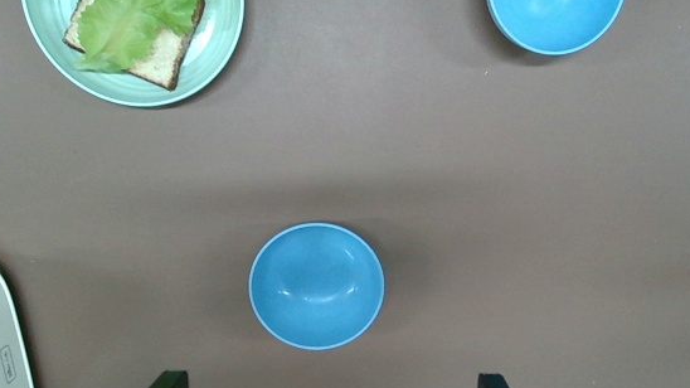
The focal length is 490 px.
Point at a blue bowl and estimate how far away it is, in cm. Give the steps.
Location: (316, 285)
Endpoints: (249, 286), (383, 286)
Size in the image = 383 - 249 = 134 px
Actual size ~ 13.5 cm
Distance = focal length * actual size / size in the image = 490 * 13.5 / 134 = 49.4 cm
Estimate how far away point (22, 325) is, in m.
0.529
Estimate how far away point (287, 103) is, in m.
0.506
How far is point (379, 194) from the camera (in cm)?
53.1
